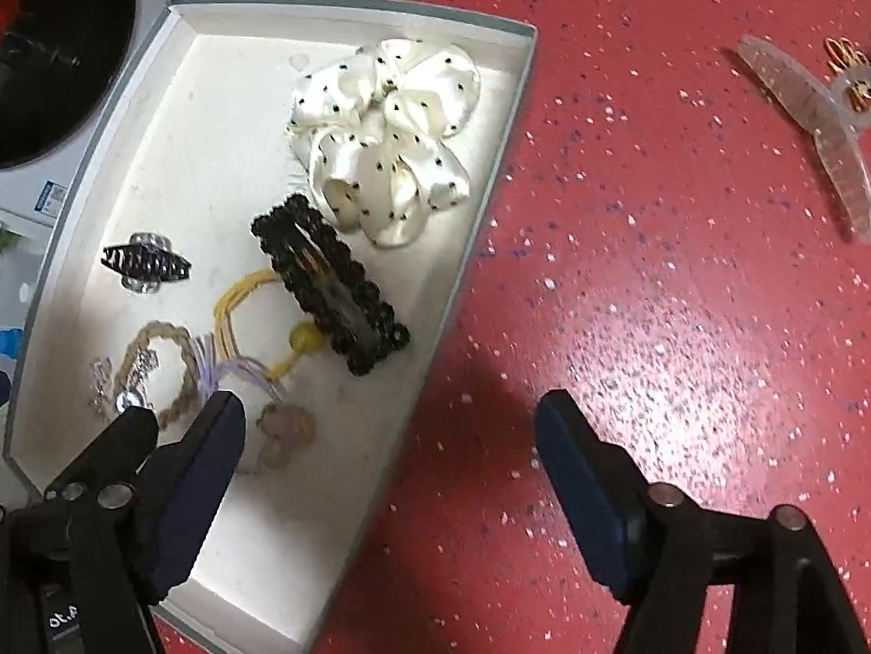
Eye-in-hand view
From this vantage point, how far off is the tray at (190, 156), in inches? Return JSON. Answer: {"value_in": 9.2}
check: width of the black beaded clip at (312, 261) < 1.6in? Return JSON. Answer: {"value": true}
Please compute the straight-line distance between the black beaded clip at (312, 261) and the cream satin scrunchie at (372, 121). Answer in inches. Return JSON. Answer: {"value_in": 2.4}
